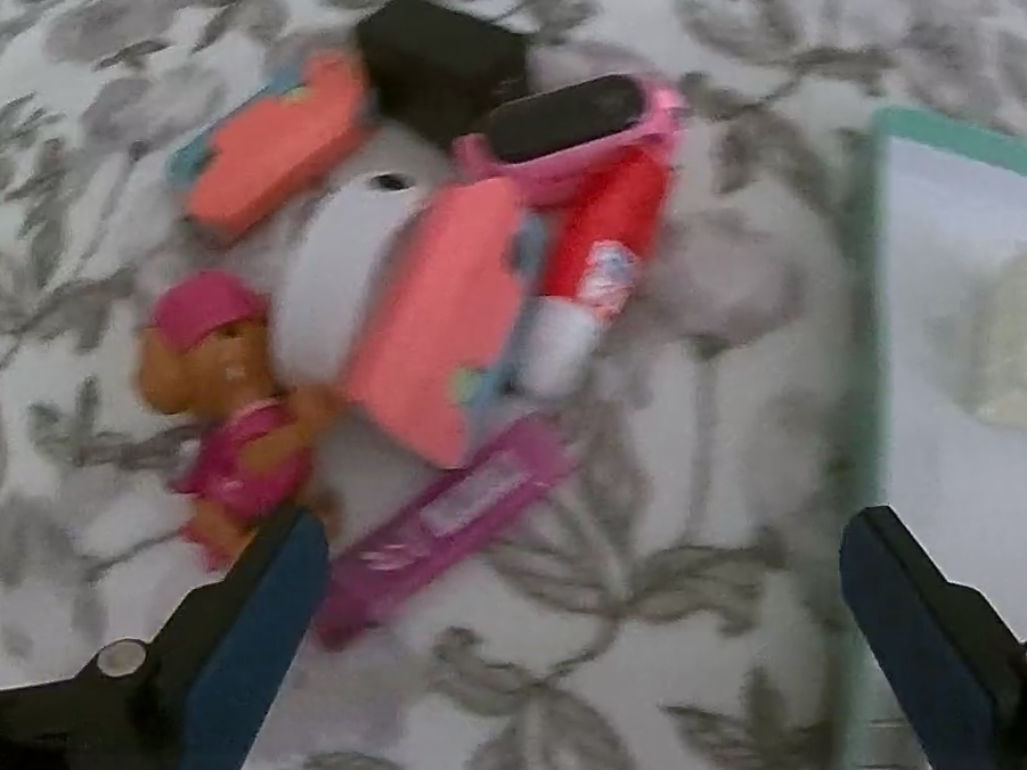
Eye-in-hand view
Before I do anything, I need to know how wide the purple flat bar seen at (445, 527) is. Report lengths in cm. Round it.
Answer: It's about 2 centimeters across.
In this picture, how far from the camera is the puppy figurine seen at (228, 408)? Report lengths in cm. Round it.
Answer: Approximately 15 centimeters.
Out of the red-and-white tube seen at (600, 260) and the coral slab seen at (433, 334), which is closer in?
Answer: I'd say the coral slab.
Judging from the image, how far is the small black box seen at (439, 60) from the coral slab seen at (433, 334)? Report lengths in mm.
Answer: Roughly 82 millimeters.
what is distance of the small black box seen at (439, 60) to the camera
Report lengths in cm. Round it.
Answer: I'd estimate 18 centimeters.
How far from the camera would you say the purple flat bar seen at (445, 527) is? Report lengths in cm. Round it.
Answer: 16 centimeters, roughly.
